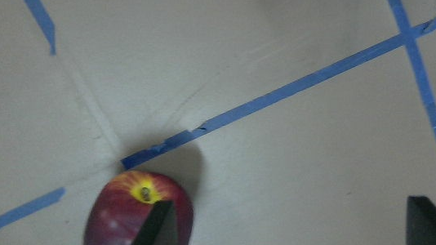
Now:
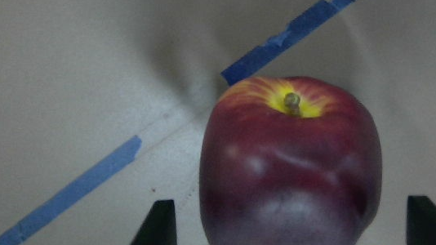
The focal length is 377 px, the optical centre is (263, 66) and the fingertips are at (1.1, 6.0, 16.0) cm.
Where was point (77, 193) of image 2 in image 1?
[19, 214]
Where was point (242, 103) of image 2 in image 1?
[116, 188]
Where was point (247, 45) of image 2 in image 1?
[139, 147]
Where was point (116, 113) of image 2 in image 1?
[53, 172]
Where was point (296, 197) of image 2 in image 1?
[128, 244]
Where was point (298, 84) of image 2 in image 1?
[155, 180]
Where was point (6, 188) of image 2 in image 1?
out of view
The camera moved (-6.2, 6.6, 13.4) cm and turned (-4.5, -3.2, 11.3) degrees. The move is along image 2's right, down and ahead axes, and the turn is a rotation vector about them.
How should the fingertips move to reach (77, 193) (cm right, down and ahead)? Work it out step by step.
Match in image 1: (19, 214)
Lens distortion: small
With the camera's turn undone = (19, 214) rotated by (4.5, 3.2, -11.3) degrees = (83, 217)
Disparity in y = 217 - 193 = 24 px
Pixels from centre = 217 - 66 = 151 px
Depth = (focal length * move down - pixels from centre * move ahead) / disparity = (377 * 6.6 - 151 * 13.4) / 24 = (2488.2 - 2023.4) / 24 = 464.8 / 24 = 19.4 cm
Right of the camera = (x - centre x) * depth / focal length = (77 - 263) * 19.4 / 377 = -9.6 cm
Down from the camera = (y - centre y) * depth / focal length = (193 - 66) * 19.4 / 377 = 6.5 cm
From the fingertips = (right, down, depth) - fingertips = (-9.6, 6.5, 19.4) - (1.1, 6.0, 16.0) = (-10.7, 0.5, 3.4) cm
Between the fingers? no
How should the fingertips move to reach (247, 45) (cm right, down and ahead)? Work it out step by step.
Match in image 1: (139, 147)
Lens distortion: small
With the camera's turn undone = (139, 147) rotated by (4.5, 3.2, -11.3) degrees = (178, 136)
Disparity in y = 136 - 45 = 91 px
Pixels from centre = 136 - 66 = 70 px
Depth = (focal length * move down - pixels from centre * move ahead) / disparity = (377 * 6.6 - 70 * 13.4) / 91 = (2488.2 - 938) / 91 = 1550.2 / 91 = 17.0 cm
Right of the camera = (x - centre x) * depth / focal length = (247 - 263) * 17.0 / 377 = -0.7 cm
Down from the camera = (y - centre y) * depth / focal length = (45 - 66) * 17.0 / 377 = -0.9 cm
From the fingertips = (right, down, depth) - fingertips = (-0.7, -0.9, 17.0) - (1.1, 6.0, 16.0) = (-1.8, -6.9, 1.0) cm
Between the fingers? no
